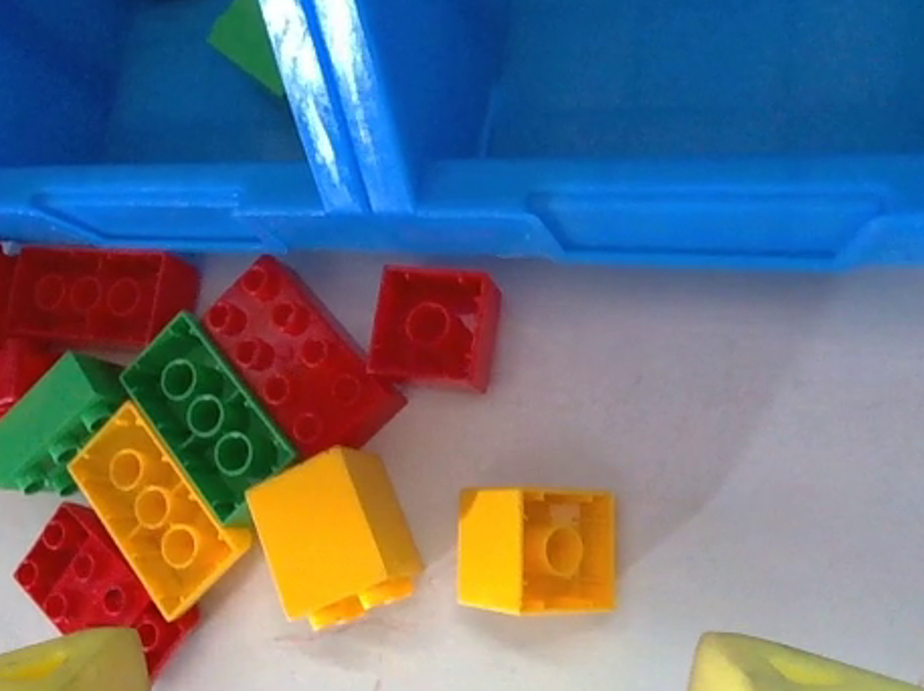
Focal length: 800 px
**To line the gripper up with the yellow brick at pixel (342, 556) along the image's horizontal axis, should it move left or right?**
left

**To get to the red studded plastic brick at pixel (294, 354), what vertical direction in the photo does the yellow brick at pixel (342, 556) need to move in?**
up

**To narrow the gripper's gap from the red studded plastic brick at pixel (294, 354), is a move to the left or to the right needed?**
left

**Advancing 7 centimeters: do the gripper fingertips pass the yellow brick at pixel (342, 556)? True or false?**
false

